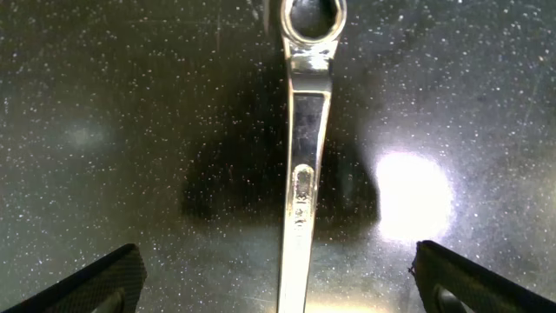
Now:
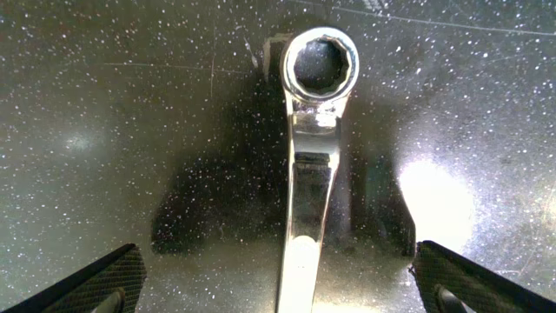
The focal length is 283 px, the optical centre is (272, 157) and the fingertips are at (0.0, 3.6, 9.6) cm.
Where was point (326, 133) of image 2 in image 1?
[320, 73]
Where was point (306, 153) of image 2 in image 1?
[302, 92]
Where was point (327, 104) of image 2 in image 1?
[321, 47]
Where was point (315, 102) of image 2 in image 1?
[310, 45]
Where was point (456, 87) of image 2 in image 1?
[435, 31]
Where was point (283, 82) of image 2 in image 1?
[281, 28]
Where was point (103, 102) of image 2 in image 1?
[122, 56]
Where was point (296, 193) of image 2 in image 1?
[296, 124]
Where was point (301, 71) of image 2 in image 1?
[297, 22]
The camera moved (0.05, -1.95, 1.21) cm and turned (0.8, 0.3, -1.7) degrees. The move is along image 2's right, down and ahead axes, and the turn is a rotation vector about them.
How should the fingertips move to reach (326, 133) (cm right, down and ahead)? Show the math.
In image 1: (320, 73)
Lens distortion: small
With the camera's turn undone = (320, 73) rotated by (-0.8, -0.3, 1.7) degrees = (321, 79)
Parallax in y = 79 - 133 = -54 px
Pixels from centre = 79 - 157 = -78 px
Depth = (focal length * move down - pixels from centre * move ahead) / parallax = (283 * (-1.95) - (-78) * 1.21) / (-54) = (-551.85 - (-94.38)) / (-54) = -457.47 / (-54) = 8.5 cm
Right of the camera = (x - centre x) * depth / focal length = (326 - 272) * 8.5 / 283 = 1.6 cm
Down from the camera = (y - centre y) * depth / focal length = (133 - 157) * 8.5 / 283 = -0.7 cm
Offset = (right, down, depth) - fingertips = (1.6, -0.7, 8.5) - (0.0, 3.6, 9.6) = (1.6, -4.3, -1.1) cm
Between the fingers? no
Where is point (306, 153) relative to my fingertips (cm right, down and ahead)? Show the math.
In image 1: (302, 92)
Lens distortion: small
With the camera's turn undone = (302, 92) rotated by (-0.8, -0.3, 1.7) degrees = (302, 97)
Parallax in y = 97 - 153 = -56 px
Pixels from centre = 97 - 157 = -60 px
Depth = (focal length * move down - pixels from centre * move ahead) / parallax = (283 * (-1.95) - (-60) * 1.21) / (-56) = (-551.85 - (-72.6)) / (-56) = -479.25 / (-56) = 8.6 cm
Right of the camera = (x - centre x) * depth / focal length = (306 - 272) * 8.6 / 283 = 1.0 cm
Down from the camera = (y - centre y) * depth / focal length = (153 - 157) * 8.6 / 283 = -0.1 cm
Offset = (right, down, depth) - fingertips = (1.0, -0.1, 8.6) - (0.0, 3.6, 9.6) = (1.0, -3.7, -1.0) cm
Between the fingers? no
